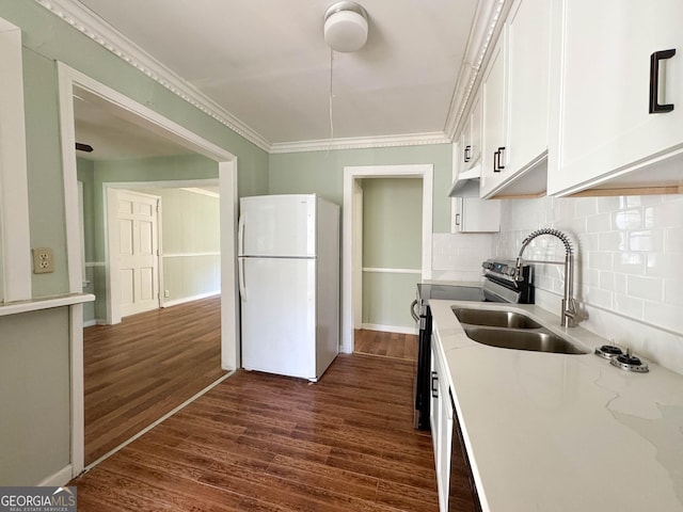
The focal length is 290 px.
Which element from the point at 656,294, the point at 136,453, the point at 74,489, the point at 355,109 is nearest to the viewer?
the point at 656,294

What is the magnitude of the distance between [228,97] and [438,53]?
1.54m

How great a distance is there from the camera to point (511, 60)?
122 centimetres

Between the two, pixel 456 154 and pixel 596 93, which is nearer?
pixel 596 93

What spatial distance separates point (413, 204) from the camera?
3.92 meters

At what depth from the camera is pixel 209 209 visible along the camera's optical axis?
6633 mm

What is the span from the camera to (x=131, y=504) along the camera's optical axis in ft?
4.46

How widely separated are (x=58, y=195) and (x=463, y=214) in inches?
107

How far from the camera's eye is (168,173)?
3.71 meters

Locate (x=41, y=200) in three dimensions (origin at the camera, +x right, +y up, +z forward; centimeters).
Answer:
(-135, 25, 131)

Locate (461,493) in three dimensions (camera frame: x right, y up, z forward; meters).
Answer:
(0.29, -0.57, 0.69)

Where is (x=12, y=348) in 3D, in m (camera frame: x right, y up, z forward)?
(-1.39, -0.39, 1.23)

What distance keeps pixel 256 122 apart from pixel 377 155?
4.04 feet

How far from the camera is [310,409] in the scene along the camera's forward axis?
7.09ft

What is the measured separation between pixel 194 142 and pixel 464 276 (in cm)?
269

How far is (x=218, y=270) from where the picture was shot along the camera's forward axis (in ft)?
22.9

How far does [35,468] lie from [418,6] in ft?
9.10

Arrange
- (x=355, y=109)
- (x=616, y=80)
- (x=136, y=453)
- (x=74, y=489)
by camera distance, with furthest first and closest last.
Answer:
(x=355, y=109) → (x=136, y=453) → (x=74, y=489) → (x=616, y=80)

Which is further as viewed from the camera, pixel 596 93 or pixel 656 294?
pixel 656 294

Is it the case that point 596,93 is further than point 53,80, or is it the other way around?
point 53,80

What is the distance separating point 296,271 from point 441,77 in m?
1.79

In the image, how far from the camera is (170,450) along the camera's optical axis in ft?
5.60

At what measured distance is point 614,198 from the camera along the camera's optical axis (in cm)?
106
